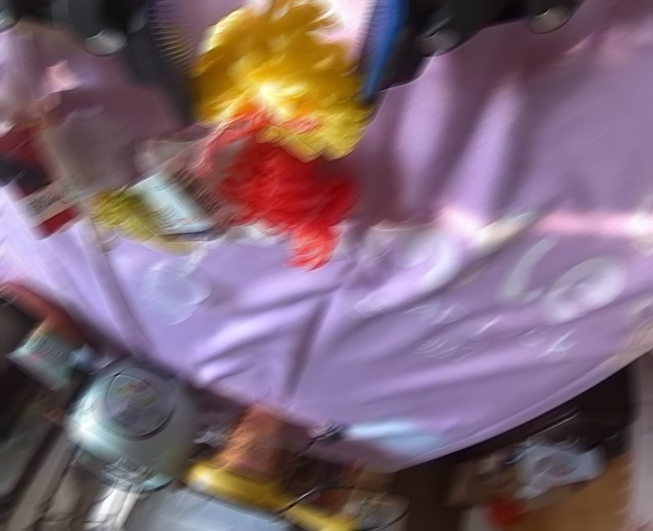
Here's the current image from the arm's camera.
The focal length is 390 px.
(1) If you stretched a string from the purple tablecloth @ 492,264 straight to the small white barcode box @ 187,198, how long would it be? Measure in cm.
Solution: 18.2 centimeters
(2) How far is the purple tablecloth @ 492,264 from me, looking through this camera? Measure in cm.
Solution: 22.8 centimeters
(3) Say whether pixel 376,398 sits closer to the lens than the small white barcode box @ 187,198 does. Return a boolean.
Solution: False
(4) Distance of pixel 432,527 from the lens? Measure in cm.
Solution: 188.6 centimeters
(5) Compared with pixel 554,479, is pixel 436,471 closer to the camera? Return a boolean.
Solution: False
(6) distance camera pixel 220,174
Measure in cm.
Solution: 17.9 centimeters
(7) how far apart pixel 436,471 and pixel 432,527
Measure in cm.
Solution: 37.5 centimeters
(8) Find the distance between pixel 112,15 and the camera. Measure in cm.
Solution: 5.8 centimeters
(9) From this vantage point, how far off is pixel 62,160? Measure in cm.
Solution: 17.6 centimeters
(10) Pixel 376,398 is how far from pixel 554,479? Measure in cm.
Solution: 159.8 centimeters
